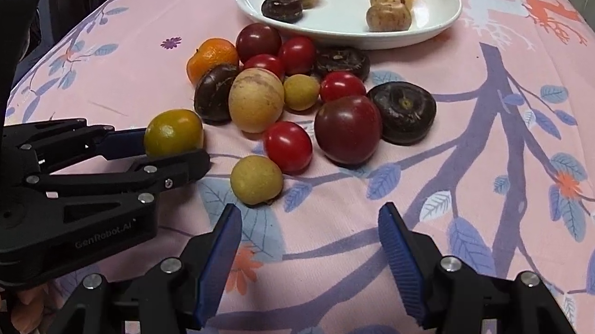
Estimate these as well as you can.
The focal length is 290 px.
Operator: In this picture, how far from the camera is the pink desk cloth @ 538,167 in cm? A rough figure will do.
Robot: Approx. 16cm.
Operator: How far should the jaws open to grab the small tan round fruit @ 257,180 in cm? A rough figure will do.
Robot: Approx. 3cm.
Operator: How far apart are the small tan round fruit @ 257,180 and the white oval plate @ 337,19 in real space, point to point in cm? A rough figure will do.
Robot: Approx. 21cm.
